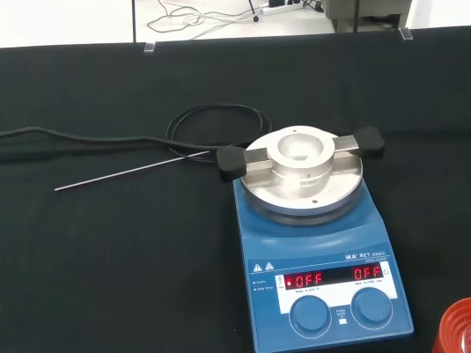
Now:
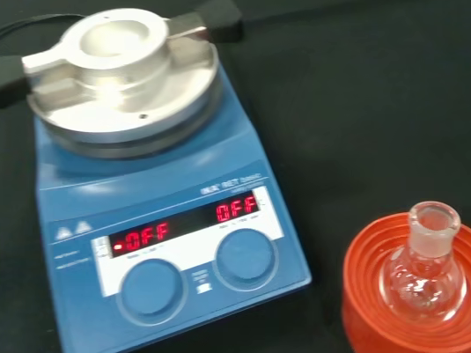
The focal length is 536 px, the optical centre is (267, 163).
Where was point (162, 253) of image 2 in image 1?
[317, 293]
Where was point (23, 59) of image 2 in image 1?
[243, 152]
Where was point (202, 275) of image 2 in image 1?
[342, 313]
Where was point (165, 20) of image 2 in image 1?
[333, 138]
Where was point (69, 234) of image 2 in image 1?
[261, 269]
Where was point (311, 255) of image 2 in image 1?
[411, 314]
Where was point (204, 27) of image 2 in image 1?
[358, 147]
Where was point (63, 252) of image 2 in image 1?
[257, 280]
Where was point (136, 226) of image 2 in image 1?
[302, 272]
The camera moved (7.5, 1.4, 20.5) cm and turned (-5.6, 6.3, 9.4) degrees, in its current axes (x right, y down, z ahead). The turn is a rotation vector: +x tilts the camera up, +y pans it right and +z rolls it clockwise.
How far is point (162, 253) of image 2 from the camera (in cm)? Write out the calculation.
In image 1: (317, 293)
Lens distortion: small
Corrected for the turn = (317, 293) rotated by (5.6, -6.3, -9.4) degrees = (274, 233)
Disparity in x = 274 - 162 = 112 px
Pixels from centre = 274 - 267 = 7 px
Depth = (focal length * move right - pixels from centre * move ahead) / disparity = (536 * 7.5 - 7 * 20.5) / 112 = (4020 - 143.5) / 112 = 3876.5 / 112 = 34.6 cm
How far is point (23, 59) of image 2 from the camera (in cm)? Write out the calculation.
In image 1: (243, 152)
Lens distortion: small
Corrected for the turn = (243, 152) rotated by (5.6, -6.3, -9.4) degrees = (177, 108)
Disparity in x = 177 - 23 = 154 px
Pixels from centre = 177 - 267 = -90 px
Depth = (focal length * move right - pixels from centre * move ahead) / disparity = (536 * 7.5 - (-90) * 20.5) / 154 = (4020 - (-1845)) / 154 = 5865 / 154 = 38.1 cm
